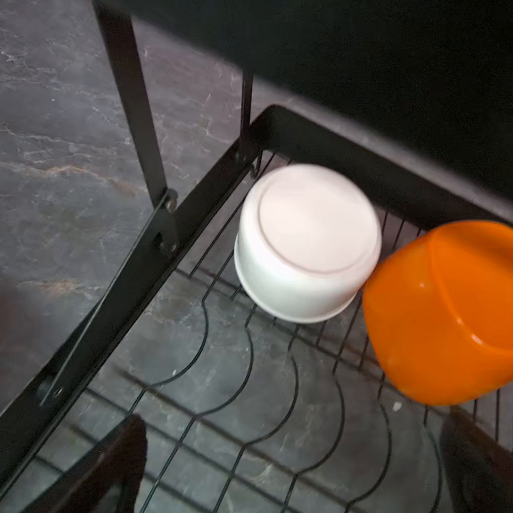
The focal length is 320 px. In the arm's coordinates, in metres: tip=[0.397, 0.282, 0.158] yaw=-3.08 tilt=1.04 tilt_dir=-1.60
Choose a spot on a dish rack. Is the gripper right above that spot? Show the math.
Dish rack: at (290, 451)
Going straight down, the gripper lands at: (256, 452)
Error right in the image ≈ 0.021 m
Error up in the image ≈ 0.001 m
Image right, in the arm's axes = (cos(yaw), sin(yaw)) = (cos(-3.08), sin(-3.08)) = (-0.998, -0.062)
Image up, in the arm's axes = (-sin(yaw), cos(yaw)) = (0.062, -0.998)
Move = error right × image right + error up × image up = 0.021 × (-0.998, -0.062) + 0.001 × (0.062, -0.998) = (-0.021, -0.002) m
Target = tip + move = (0.397, 0.282) + (-0.021, -0.002) = (0.376, 0.280) m
Length of the move = √((-0.021)² + (-0.002)²) = 0.021 m
Lined up (within 0.02 m)? 0.021 ≥ 0.02, so no
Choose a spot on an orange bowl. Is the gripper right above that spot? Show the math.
Orange bowl: at (466, 310)
Going straight down, the gripper lands at: (256, 452)
Error right in the image ≈ 0.108 m
Error up in the image ≈ 0.061 m
Image right, in the arm's axes = (cos(yaw), sin(yaw)) = (cos(-3.08), sin(-3.08)) = (-0.998, -0.062)
Image up, in the arm's axes = (-sin(yaw), cos(yaw)) = (0.062, -0.998)
Move = error right × image right + error up × image up = 0.108 × (-0.998, -0.062) + 0.061 × (0.062, -0.998) = (-0.104, -0.068) m
Target = tip + move = (0.397, 0.282) + (-0.104, -0.068) = (0.293, 0.214) m
Length of the move = √((-0.104)² + (-0.068)²) = 0.124 m
Lined up (within 0.02 m)? 0.124 ≥ 0.02, so no
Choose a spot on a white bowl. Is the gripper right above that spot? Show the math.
White bowl: at (309, 223)
Going straight down, the gripper lands at: (256, 452)
Error right in the image ≈ 0.026 m
Error up in the image ≈ 0.124 m
Image right, in the arm's axes = (cos(yaw), sin(yaw)) = (cos(-3.08), sin(-3.08)) = (-0.998, -0.062)
Image up, in the arm's axes = (-sin(yaw), cos(yaw)) = (0.062, -0.998)
Move = error right × image right + error up × image up = 0.026 × (-0.998, -0.062) + 0.124 × (0.062, -0.998) = (-0.018, -0.125) m
Target = tip + move = (0.397, 0.282) + (-0.018, -0.125) = (0.379, 0.157) m
Length of the move = √((-0.018)² + (-0.125)²) = 0.126 m
Lined up (within 0.02 m)? 0.126 ≥ 0.02, so no
